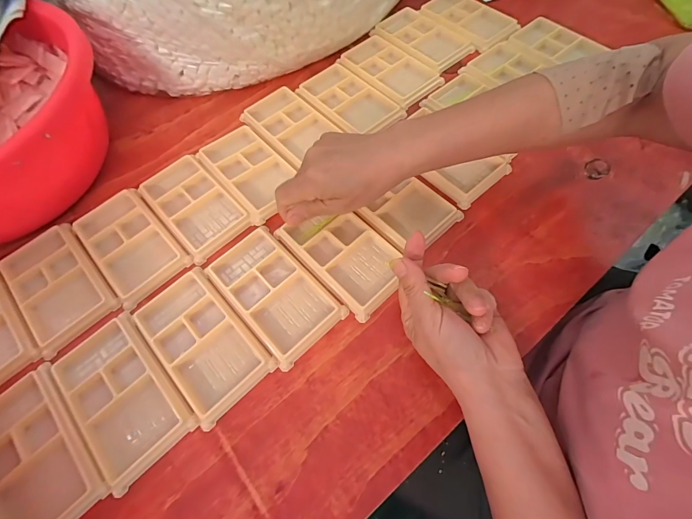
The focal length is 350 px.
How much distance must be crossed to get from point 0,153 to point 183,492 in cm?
31.8

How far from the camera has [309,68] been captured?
1.594 ft

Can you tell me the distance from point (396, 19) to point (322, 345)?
491 millimetres

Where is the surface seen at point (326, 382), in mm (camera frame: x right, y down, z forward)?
(-18, 109, 306)

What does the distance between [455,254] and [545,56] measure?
0.318 meters

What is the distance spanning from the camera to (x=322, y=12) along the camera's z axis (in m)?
0.418

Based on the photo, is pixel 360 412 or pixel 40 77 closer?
pixel 360 412

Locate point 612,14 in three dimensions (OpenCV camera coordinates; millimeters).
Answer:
(376, -346, 489)

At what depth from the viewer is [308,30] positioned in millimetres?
427

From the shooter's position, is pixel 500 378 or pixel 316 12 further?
pixel 316 12

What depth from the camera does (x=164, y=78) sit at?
454 millimetres

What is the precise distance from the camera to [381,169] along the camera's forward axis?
0.291 meters

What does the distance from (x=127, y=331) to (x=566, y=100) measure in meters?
0.431

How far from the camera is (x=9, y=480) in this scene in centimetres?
27.5

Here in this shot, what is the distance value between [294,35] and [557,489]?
0.509m

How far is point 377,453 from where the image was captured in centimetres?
28.0

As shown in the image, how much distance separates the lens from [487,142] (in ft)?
0.975

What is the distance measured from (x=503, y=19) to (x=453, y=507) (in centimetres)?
61.3

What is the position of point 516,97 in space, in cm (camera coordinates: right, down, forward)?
(14.0, -13.3, 28.4)

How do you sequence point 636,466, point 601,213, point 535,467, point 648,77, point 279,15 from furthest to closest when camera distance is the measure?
point 279,15, point 601,213, point 648,77, point 535,467, point 636,466

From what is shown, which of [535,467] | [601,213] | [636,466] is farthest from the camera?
[601,213]

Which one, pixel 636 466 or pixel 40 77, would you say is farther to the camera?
pixel 40 77

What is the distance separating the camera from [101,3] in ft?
1.282
